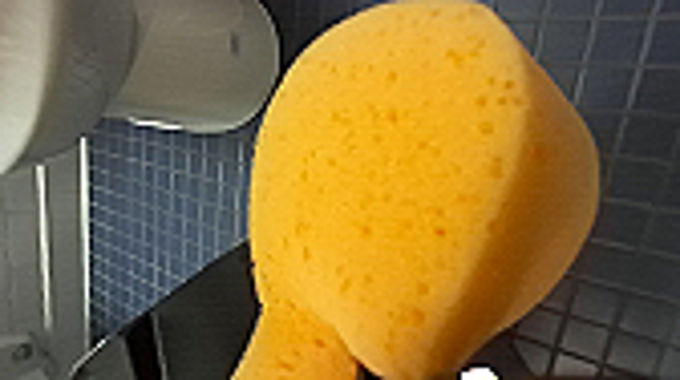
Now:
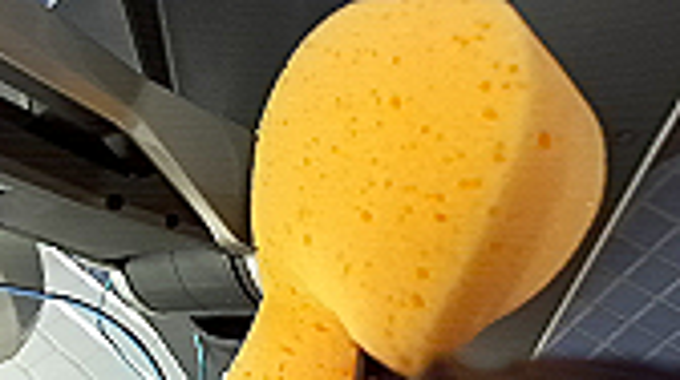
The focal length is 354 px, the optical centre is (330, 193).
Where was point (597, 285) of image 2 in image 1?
out of view
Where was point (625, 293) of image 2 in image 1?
out of view
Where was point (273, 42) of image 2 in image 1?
out of view
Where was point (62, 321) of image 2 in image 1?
out of view
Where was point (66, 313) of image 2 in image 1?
out of view
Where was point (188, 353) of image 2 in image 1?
out of view
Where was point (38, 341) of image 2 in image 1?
out of view
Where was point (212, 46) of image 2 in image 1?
out of view
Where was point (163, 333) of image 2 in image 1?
out of view
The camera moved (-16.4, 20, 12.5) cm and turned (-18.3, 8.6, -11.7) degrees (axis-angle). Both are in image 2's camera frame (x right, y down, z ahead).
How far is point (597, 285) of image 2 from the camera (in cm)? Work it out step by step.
Match in image 1: out of view, so can't triangulate
Depth by eye ~ 51.3 cm
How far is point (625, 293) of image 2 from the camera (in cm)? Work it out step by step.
Match in image 1: out of view, so can't triangulate
Depth by eye ~ 50.1 cm
